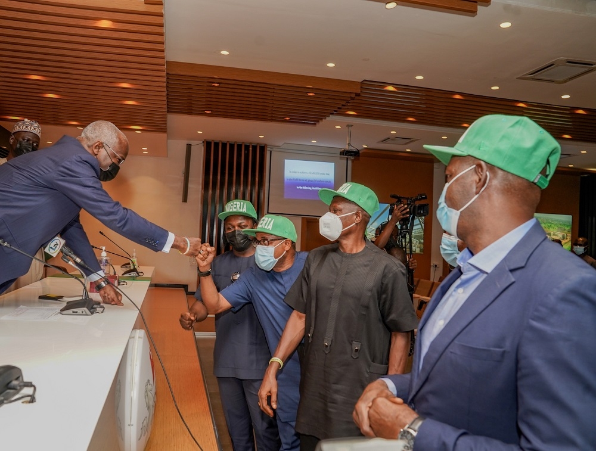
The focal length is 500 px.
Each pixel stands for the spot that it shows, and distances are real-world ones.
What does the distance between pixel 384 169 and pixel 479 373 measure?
36.4ft

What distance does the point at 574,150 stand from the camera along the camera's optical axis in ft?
32.9

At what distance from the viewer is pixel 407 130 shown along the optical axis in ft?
29.7

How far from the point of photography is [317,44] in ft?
18.1

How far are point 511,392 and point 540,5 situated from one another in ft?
14.8

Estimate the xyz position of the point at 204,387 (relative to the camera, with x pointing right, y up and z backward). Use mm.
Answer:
(-567, -979, -2994)

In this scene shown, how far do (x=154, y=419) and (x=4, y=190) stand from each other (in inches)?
52.4

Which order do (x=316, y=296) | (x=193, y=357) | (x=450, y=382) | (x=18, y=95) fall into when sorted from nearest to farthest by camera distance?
(x=450, y=382) < (x=316, y=296) < (x=193, y=357) < (x=18, y=95)

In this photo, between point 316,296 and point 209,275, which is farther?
point 209,275

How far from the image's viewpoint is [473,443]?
900 millimetres

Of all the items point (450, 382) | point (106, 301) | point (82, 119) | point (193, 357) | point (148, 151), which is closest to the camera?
point (450, 382)

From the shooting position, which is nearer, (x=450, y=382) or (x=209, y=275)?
(x=450, y=382)

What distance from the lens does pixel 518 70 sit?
5996mm

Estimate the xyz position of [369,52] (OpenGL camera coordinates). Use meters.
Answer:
(0.82, 1.98, -5.68)

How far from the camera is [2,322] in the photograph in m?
2.02

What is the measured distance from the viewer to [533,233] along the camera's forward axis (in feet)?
3.37

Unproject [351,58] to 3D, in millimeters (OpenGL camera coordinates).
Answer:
(629, 1976, -5852)

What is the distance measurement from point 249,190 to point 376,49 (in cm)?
612

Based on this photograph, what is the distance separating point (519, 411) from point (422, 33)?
4879 millimetres

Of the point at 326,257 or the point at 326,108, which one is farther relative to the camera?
the point at 326,108

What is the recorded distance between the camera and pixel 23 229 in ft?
8.03

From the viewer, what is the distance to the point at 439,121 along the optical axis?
837 centimetres

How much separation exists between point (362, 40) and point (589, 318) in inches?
196
